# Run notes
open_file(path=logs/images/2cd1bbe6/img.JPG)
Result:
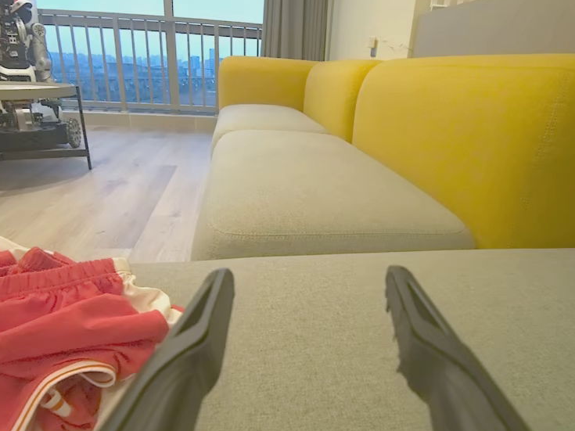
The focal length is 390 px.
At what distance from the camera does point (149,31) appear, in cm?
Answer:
roughly 349cm
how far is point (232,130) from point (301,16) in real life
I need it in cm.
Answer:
roughly 218cm
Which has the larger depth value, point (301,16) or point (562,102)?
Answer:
point (301,16)
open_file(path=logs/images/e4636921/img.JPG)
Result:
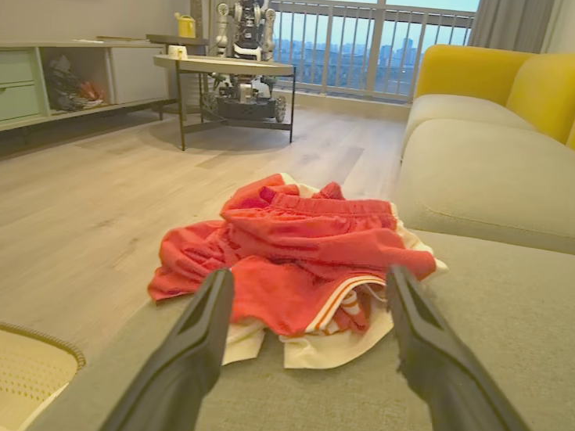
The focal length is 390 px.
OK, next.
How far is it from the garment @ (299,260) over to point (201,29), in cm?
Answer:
roughly 347cm
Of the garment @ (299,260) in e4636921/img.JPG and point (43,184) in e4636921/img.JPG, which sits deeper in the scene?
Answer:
point (43,184) in e4636921/img.JPG
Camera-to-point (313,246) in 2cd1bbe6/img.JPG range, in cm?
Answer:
roughly 72cm
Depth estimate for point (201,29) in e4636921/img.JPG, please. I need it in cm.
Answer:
roughly 329cm
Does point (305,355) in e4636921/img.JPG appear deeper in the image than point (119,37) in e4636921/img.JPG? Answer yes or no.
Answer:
no
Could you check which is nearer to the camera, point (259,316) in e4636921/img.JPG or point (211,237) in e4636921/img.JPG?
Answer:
point (259,316) in e4636921/img.JPG
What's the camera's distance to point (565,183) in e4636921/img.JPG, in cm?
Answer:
roughly 82cm
